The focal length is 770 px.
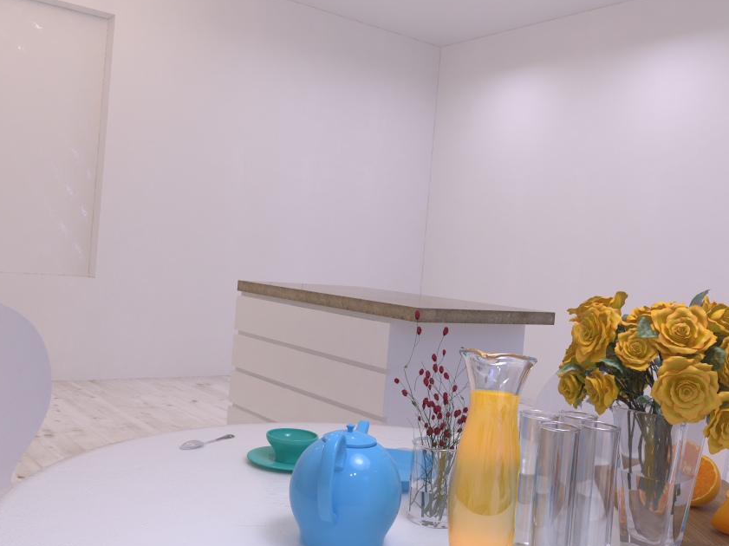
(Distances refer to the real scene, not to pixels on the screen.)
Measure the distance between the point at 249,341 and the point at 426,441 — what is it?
85.0 inches

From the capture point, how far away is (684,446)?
93cm

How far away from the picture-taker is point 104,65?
5.24 m

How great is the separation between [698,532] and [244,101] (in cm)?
518

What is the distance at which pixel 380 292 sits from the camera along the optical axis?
10.6ft

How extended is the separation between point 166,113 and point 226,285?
4.37 feet

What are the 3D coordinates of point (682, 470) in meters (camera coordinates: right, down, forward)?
(0.38, 0.24, 0.94)

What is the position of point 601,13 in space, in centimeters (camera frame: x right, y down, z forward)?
(172, -188, 559)

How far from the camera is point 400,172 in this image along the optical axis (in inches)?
265

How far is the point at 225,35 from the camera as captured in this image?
18.5ft

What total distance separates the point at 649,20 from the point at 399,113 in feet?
7.20

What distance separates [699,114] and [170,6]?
11.9 feet

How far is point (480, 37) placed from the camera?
21.5 ft

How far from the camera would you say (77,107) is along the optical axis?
515 centimetres

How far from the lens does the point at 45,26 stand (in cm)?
499

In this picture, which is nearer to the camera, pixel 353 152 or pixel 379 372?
pixel 379 372

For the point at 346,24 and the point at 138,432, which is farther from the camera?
the point at 346,24

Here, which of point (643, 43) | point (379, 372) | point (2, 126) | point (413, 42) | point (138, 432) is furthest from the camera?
point (413, 42)

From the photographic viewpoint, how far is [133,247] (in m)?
5.31

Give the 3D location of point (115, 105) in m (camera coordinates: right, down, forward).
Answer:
(-1.69, -1.14, 5.17)

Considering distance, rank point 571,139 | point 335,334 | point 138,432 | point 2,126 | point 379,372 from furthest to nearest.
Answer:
point 571,139
point 2,126
point 138,432
point 335,334
point 379,372

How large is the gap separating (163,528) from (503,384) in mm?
461

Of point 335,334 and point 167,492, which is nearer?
point 167,492
